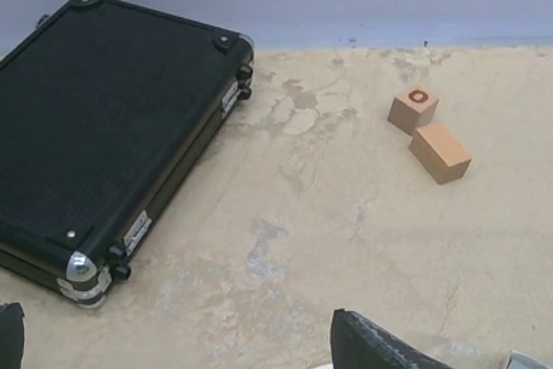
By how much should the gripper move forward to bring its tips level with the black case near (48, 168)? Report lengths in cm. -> Approximately 24.0 centimetres.
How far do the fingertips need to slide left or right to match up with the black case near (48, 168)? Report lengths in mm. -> 113 millimetres to the left, roughly.
